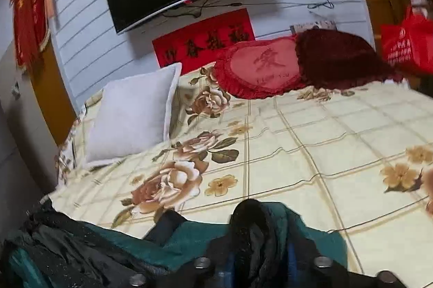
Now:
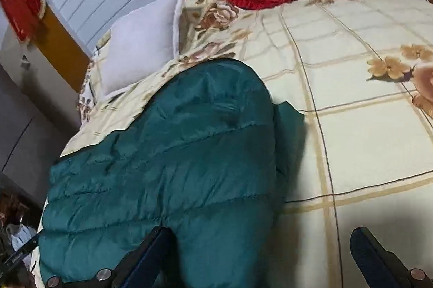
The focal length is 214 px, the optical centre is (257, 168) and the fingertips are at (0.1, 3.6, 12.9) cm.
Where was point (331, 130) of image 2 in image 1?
[363, 249]
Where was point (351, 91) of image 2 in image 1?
[374, 206]
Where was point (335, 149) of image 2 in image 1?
[370, 267]
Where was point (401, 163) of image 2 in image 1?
[428, 269]
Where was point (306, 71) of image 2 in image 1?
[326, 184]
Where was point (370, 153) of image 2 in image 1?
[402, 267]
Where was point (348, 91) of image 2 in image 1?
[371, 206]
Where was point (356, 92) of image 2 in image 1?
[378, 206]
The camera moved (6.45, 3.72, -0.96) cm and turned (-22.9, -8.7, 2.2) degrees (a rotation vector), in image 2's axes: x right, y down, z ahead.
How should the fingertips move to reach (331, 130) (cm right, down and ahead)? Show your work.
Same point in image 1: (363, 249)
Lens distortion: too large to triangulate
Depth by eye: about 18.5 cm
Right of the camera: about 6.8 cm
Down from the camera: about -3.4 cm
Offset = (right, down, depth) - fingertips = (6.8, -3.4, 18.5) - (0.1, 3.6, 12.9) = (6.7, -7.0, 5.6) cm
Between the fingers? no
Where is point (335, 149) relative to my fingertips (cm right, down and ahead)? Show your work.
Same point in image 1: (370, 267)
Lens distortion: too large to triangulate
Depth by eye: about 17.2 cm
Right of the camera: about 6.6 cm
Down from the camera: about -1.6 cm
Offset = (right, down, depth) - fingertips = (6.6, -1.6, 17.2) - (0.1, 3.6, 12.9) = (6.5, -5.2, 4.3) cm
Between the fingers? no
